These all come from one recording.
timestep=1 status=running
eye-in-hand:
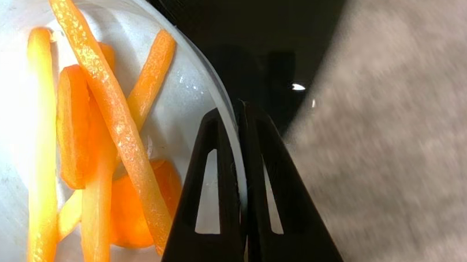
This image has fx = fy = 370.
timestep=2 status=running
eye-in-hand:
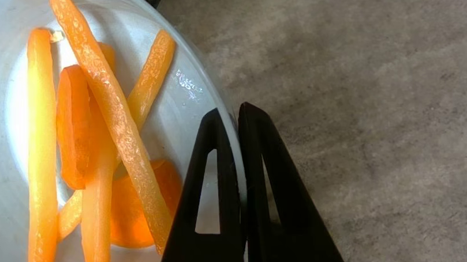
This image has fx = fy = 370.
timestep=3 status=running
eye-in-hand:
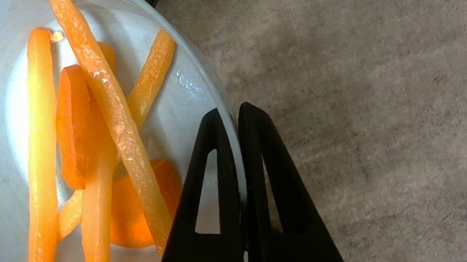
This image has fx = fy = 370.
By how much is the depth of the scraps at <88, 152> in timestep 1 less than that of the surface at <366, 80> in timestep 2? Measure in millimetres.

589 mm

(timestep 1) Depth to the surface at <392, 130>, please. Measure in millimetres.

710 mm

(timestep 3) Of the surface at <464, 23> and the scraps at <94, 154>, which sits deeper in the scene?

the surface at <464, 23>

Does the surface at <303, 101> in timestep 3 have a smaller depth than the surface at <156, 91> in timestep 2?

no

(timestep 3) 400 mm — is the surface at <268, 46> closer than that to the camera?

no

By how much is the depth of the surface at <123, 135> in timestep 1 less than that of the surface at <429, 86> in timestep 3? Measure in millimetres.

571 mm

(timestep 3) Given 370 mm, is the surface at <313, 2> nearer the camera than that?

no

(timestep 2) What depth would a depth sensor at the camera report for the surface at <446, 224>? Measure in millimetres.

725 mm

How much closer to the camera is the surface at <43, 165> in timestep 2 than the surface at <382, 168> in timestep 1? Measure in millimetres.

601 mm

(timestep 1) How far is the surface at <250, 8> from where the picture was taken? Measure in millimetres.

281 mm

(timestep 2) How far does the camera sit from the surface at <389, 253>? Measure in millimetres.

749 mm

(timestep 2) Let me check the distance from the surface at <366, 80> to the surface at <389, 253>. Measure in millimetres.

343 mm

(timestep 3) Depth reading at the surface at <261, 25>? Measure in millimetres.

702 mm

